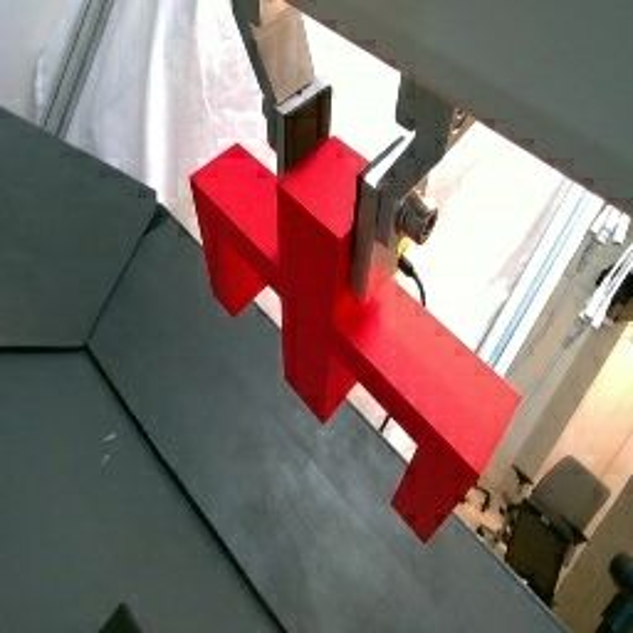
Seen from the camera, pixel (429, 495) lies at a depth of 0.152 m.
Seen from the camera, of pixel (357, 565) and pixel (406, 300) the further one is pixel (357, 565).
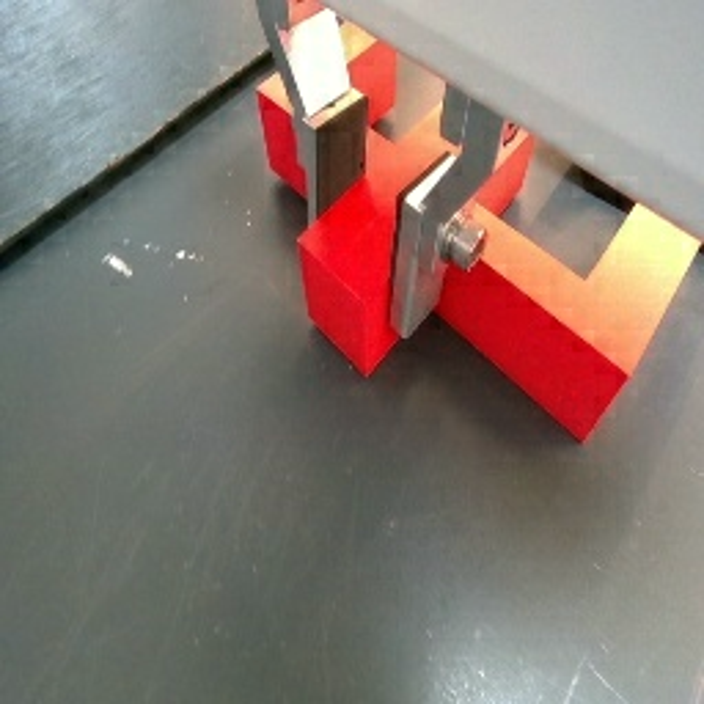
Seen from the camera, pixel (323, 545) lies at a depth of 0.126 m.
Seen from the camera, of pixel (512, 34) and pixel (290, 92) the further one is pixel (290, 92).
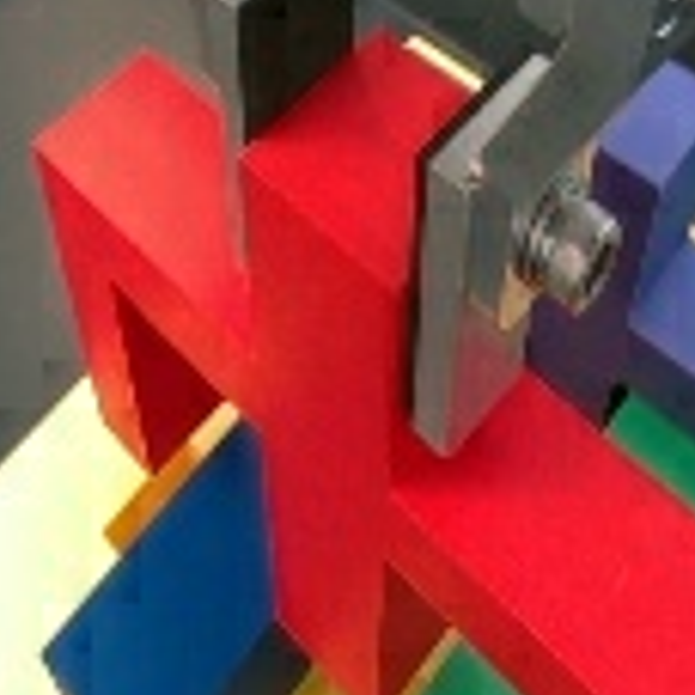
Seen from the camera, pixel (667, 570) lies at a depth of 0.145 m.
Seen from the camera, of pixel (124, 100) and pixel (673, 545) the further one is pixel (124, 100).
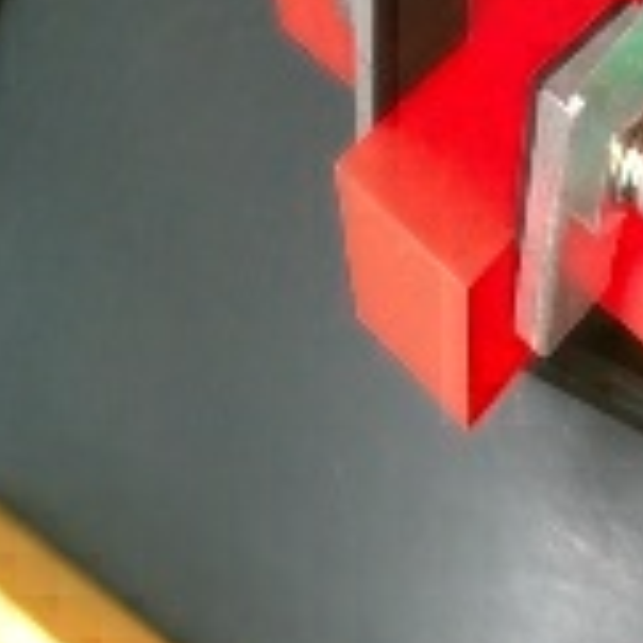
Seen from the camera, pixel (114, 592) lies at a depth of 0.328 m.
Seen from the camera, of pixel (512, 193) and pixel (23, 571) the further one is pixel (23, 571).
